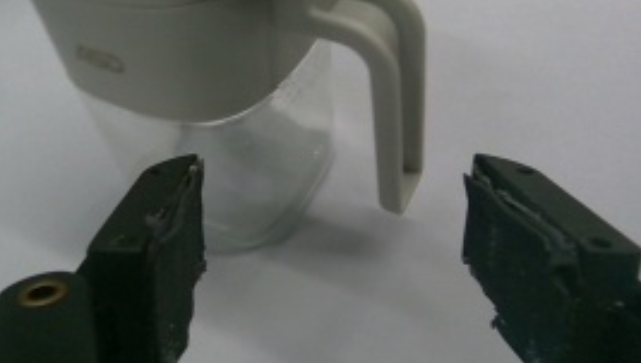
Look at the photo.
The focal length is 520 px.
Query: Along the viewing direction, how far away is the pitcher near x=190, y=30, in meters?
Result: Its depth is about 0.118 meters.
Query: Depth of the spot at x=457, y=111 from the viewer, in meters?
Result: Estimated at 0.230 meters.
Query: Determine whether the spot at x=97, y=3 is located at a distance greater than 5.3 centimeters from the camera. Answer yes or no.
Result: Yes.
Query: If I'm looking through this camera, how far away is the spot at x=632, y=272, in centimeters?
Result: Around 7.1 centimeters.
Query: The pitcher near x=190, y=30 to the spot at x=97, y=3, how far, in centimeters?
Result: I'd say 2.2 centimeters.
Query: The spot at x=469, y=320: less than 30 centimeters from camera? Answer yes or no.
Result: Yes.
